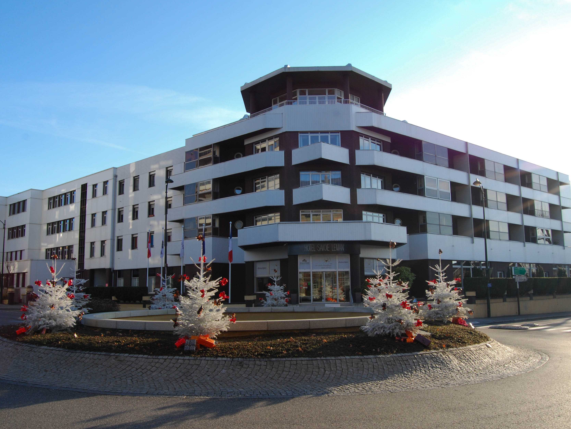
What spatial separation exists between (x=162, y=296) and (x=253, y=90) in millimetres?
22583

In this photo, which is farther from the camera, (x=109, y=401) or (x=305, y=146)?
(x=305, y=146)

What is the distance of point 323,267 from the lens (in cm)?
3562

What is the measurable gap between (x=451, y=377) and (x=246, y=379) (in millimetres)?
4581

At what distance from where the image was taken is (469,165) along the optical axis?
47.1 m

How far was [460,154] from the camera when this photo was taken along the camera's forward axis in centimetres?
4706

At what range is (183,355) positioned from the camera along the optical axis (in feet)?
34.2

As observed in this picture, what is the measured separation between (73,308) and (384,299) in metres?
14.1

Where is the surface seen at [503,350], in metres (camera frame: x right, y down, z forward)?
(6.28, 3.93, 13.42)

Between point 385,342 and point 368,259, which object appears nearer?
point 385,342

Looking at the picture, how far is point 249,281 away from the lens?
3977 cm

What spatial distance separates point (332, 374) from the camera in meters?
9.86

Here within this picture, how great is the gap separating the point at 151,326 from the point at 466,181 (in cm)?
3991

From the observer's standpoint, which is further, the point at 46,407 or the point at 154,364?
the point at 154,364

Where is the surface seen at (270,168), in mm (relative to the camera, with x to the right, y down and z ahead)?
(-1259, -3734, 38306)

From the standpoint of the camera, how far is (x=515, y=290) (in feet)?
122

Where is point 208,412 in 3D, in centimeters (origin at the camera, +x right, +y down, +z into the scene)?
(-126, 324, 767)

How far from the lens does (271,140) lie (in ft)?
127

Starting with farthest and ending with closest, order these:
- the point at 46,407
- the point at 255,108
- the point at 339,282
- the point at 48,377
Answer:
the point at 255,108 > the point at 339,282 > the point at 48,377 > the point at 46,407

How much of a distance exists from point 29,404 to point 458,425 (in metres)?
7.12

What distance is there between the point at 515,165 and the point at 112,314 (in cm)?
4866

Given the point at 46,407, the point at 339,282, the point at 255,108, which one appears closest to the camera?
the point at 46,407

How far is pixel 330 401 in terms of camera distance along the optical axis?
8.40 m
